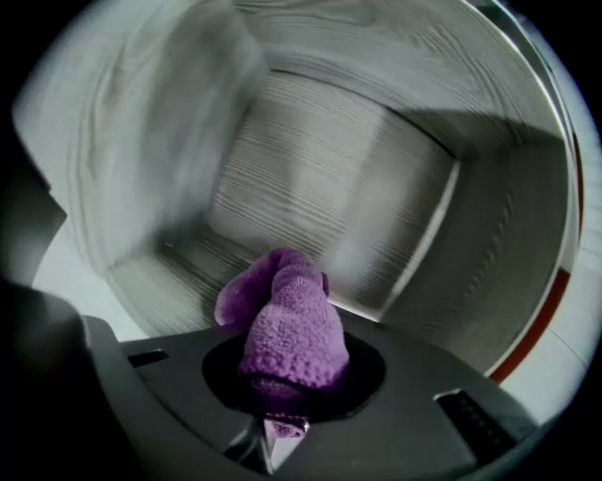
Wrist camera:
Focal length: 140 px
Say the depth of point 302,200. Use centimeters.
16.2 centimeters.

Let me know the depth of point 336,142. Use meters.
0.142 meters.

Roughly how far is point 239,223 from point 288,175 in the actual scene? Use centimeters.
8.7 centimeters.

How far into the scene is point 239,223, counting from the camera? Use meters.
0.176 meters.

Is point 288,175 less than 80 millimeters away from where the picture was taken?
No.

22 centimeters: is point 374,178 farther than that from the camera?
No.

